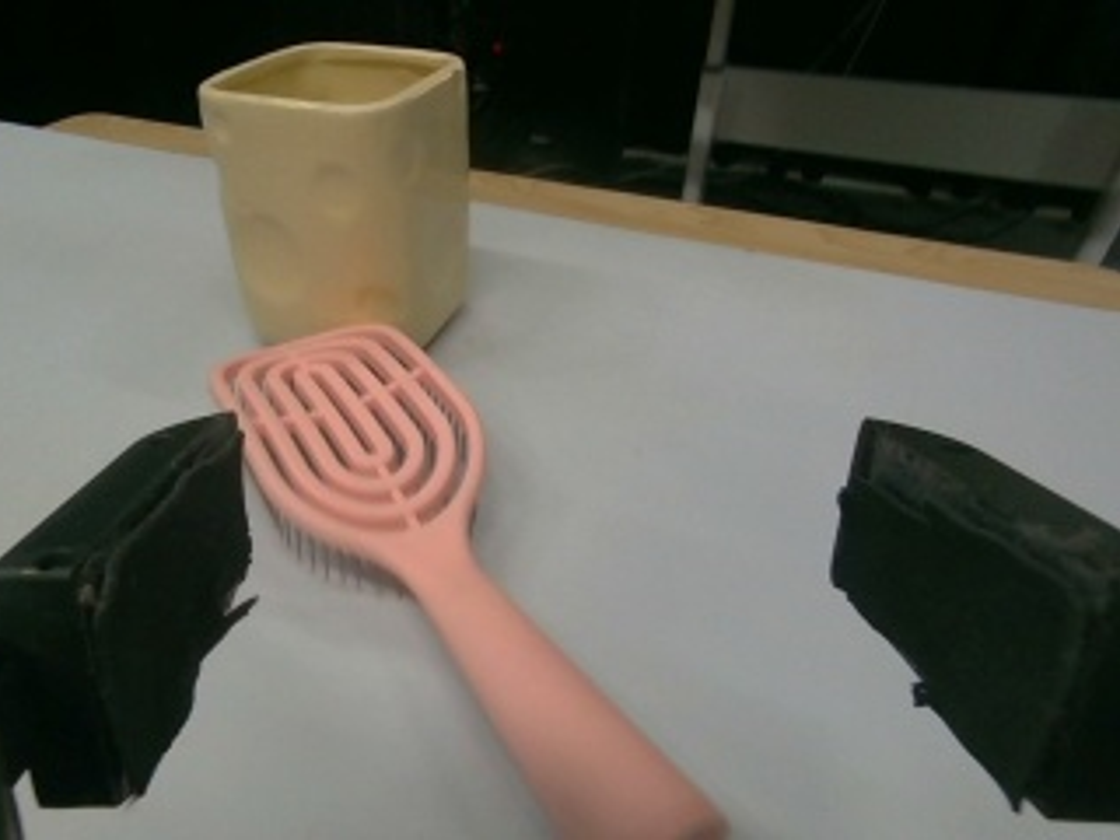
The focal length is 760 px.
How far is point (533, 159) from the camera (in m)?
1.969
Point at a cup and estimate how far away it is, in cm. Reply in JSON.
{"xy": [334, 117], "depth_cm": 25.2}
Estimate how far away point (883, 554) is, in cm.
8.6
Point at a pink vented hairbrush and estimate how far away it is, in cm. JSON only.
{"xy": [365, 453], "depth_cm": 24.0}
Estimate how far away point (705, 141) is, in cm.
160.4
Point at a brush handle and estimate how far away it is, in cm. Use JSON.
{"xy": [610, 789], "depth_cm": 15.7}
